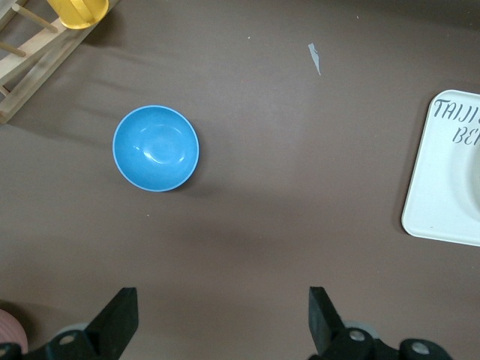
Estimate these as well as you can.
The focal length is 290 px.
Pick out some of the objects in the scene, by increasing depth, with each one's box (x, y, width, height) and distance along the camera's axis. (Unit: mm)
- wooden dish rack: [0, 0, 97, 124], 431 mm
- white paper scrap: [308, 43, 13, 33], 491 mm
- blue bowl: [112, 105, 88, 87], 495 mm
- white rectangular tray: [402, 90, 78, 156], 531 mm

